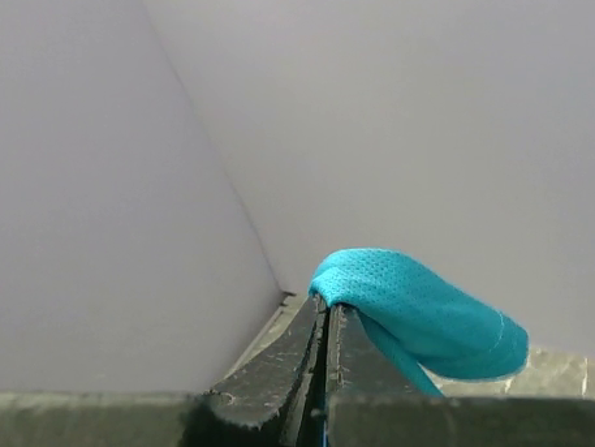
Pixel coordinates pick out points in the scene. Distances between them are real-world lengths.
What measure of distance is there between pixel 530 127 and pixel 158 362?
0.66 m

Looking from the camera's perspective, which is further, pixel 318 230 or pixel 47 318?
pixel 318 230

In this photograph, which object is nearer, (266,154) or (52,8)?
(52,8)

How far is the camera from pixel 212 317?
36.53 inches

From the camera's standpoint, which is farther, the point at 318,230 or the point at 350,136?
the point at 318,230

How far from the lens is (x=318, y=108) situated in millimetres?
703

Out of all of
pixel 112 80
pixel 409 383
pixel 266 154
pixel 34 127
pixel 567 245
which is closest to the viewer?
pixel 409 383

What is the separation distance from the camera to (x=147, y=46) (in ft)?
2.57

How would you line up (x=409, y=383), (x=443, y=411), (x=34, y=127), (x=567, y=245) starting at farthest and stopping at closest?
(x=34, y=127) > (x=567, y=245) > (x=409, y=383) > (x=443, y=411)

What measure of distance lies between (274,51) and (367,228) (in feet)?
0.97

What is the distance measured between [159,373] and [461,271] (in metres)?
0.51

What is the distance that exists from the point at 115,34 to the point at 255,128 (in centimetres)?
22.8

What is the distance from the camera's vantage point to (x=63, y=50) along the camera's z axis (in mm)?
689

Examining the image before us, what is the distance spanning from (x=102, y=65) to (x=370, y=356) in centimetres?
73.5

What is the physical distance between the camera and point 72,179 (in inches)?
27.96

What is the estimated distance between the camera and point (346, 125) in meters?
0.69

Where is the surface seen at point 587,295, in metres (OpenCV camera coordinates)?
(0.379, 0.093, 0.629)

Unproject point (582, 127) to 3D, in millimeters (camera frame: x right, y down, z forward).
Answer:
(294, -100, 503)

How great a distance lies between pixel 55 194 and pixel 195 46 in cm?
28.4

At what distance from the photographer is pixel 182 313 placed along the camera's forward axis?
0.87 meters

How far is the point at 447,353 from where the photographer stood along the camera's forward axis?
0.448 ft

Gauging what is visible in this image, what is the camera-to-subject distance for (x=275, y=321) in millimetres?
1006

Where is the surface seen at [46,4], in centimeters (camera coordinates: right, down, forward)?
(-30.8, -27.0, 67.0)
